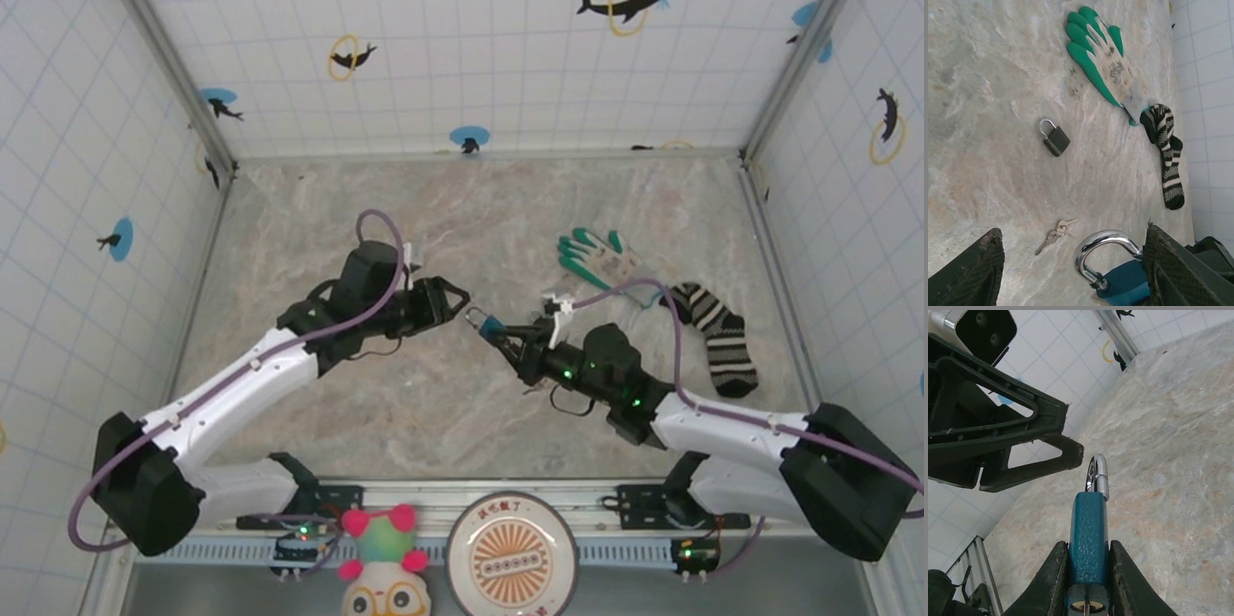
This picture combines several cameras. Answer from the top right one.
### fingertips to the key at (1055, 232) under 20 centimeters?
No

